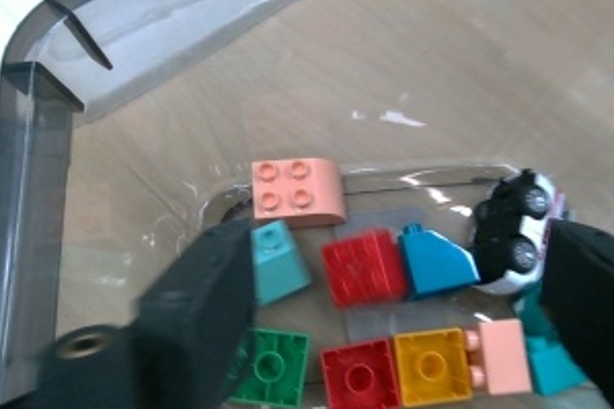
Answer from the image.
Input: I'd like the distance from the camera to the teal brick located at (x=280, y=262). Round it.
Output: Depth: 21 cm.
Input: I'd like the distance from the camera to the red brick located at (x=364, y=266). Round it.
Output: Depth: 21 cm.
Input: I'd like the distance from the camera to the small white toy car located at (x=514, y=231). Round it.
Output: Depth: 21 cm.
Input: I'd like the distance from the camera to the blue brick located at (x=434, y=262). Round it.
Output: Depth: 21 cm.
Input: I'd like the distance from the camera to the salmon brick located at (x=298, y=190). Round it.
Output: Depth: 23 cm.
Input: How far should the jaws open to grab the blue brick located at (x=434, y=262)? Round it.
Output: Best guess: 3 cm.
